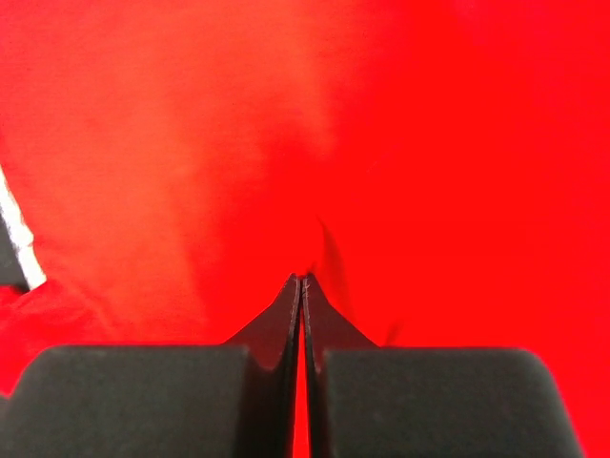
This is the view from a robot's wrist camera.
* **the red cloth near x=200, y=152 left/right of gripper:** left
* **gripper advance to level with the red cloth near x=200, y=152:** 4 in
